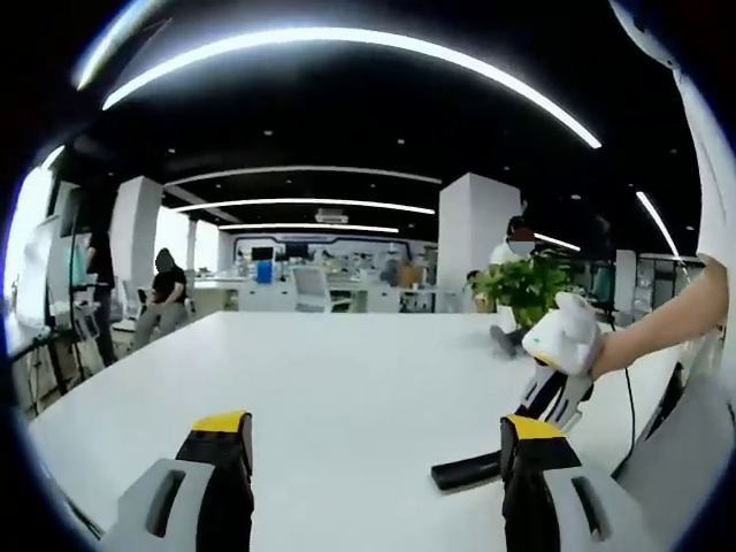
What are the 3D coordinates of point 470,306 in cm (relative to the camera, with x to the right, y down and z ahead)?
(106.8, 13.2, 275.6)

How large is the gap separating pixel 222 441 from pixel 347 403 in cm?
34.0

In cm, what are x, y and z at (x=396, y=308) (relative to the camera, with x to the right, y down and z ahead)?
(17.9, 15.8, 286.1)

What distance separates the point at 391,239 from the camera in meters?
5.270

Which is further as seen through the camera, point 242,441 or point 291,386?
point 291,386

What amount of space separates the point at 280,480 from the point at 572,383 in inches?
13.19

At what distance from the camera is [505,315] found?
29.57 inches

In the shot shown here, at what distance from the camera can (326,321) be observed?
1004mm

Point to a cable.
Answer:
(629, 390)

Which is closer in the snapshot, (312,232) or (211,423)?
(211,423)

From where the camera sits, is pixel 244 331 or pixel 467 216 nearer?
pixel 244 331

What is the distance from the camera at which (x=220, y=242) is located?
4.662 m

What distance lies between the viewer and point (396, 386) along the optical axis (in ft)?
1.494

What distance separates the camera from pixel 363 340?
75.6 centimetres

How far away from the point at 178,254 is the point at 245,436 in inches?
231.23

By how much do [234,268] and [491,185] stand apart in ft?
17.736

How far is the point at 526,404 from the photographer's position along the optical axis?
0.244 meters

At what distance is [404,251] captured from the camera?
526.9 cm
